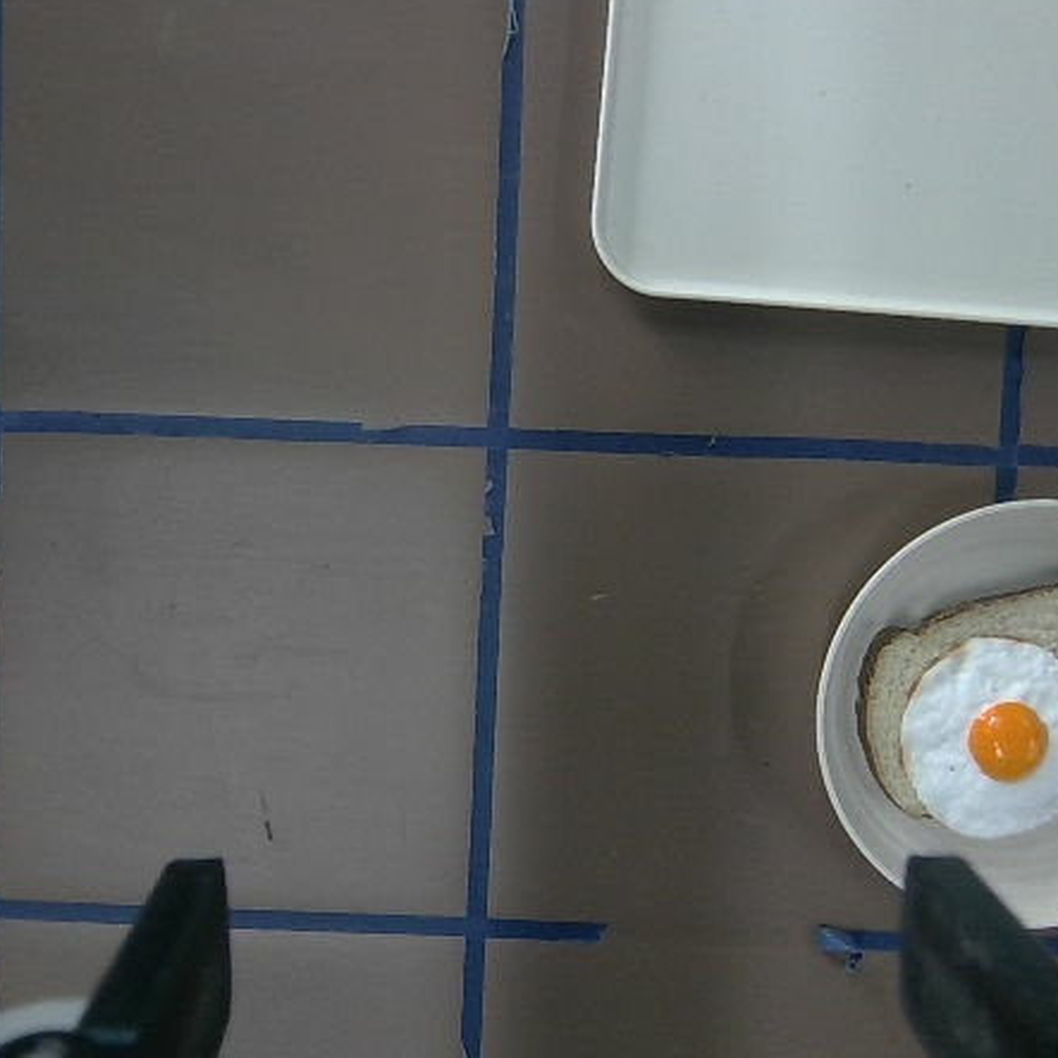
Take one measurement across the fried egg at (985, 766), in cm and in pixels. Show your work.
Actual size: about 9.1 cm
Endpoints: (954, 829), (1043, 650)
Size in the image = sqrt((1043 - 954)^2 + (829 - 650)^2) = 200 px
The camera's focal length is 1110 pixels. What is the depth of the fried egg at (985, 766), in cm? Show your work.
Distance = focal length * actual size / size in the image = 1110 * 9.1 / 200 = 50.5 cm
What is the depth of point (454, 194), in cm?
51.4
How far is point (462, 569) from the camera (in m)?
0.526
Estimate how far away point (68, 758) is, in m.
0.532
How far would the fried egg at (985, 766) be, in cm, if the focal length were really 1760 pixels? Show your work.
Distance = focal length * actual size / size in the image = 1760 * 9.1 / 200 = 80.1 cm
